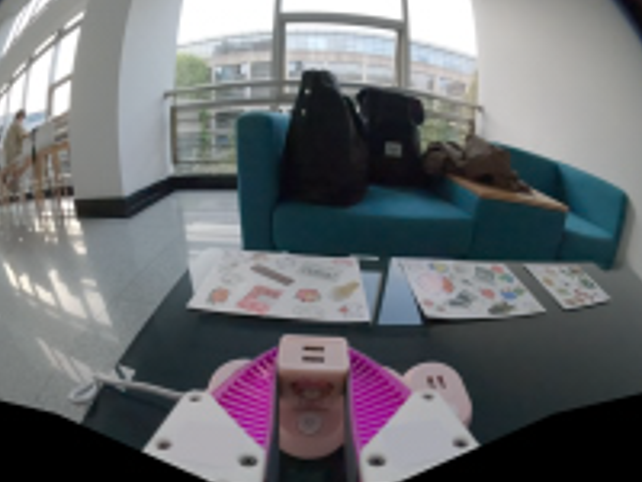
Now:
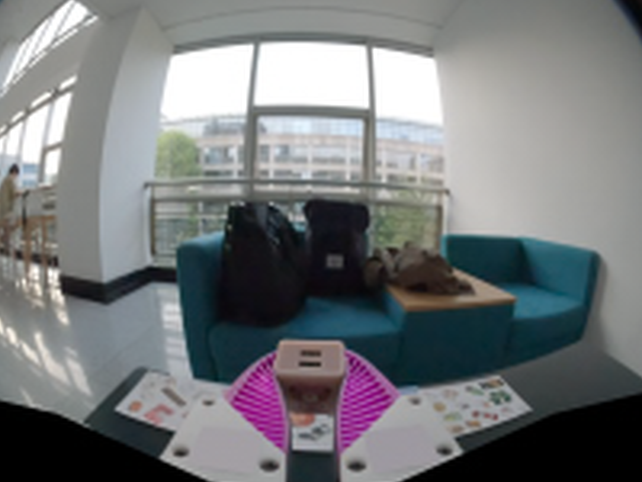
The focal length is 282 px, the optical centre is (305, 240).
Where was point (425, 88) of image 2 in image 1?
[458, 11]
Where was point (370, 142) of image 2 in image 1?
[403, 54]
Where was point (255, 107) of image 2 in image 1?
[282, 14]
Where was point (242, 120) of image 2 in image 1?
[268, 26]
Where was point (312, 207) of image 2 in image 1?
[367, 95]
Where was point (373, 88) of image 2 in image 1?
[406, 5]
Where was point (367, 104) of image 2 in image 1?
[401, 18]
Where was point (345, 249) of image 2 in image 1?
[404, 137]
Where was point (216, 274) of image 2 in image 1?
[280, 149]
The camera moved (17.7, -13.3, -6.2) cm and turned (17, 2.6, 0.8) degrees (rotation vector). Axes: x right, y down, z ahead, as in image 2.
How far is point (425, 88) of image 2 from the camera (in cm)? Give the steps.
In image 1: (458, 11)
Lens distortion: too large to triangulate
Estimated depth ~ 272.9 cm
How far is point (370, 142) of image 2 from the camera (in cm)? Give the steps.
In image 1: (403, 54)
Lens distortion: too large to triangulate
Estimated depth ~ 283.6 cm
